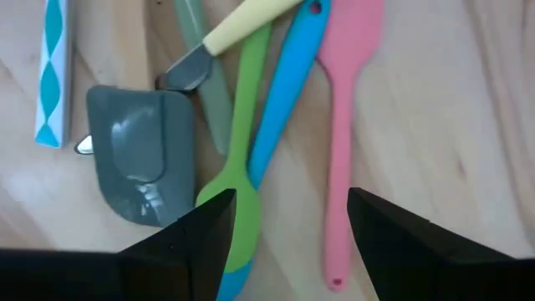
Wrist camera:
(1) To switch this shot from landscape to portrait, suppose you rotate it a quarter turn to the right, clockwise. Would the green handle at pixel (212, 89) then sit above or below the blue handle at pixel (307, 29)?
Solution: above
(2) Suppose the blue handle at pixel (307, 29) and the green handle at pixel (212, 89) switched positions. On which side of the green handle at pixel (212, 89) would the blue handle at pixel (307, 29) then be, left or right?
Solution: left
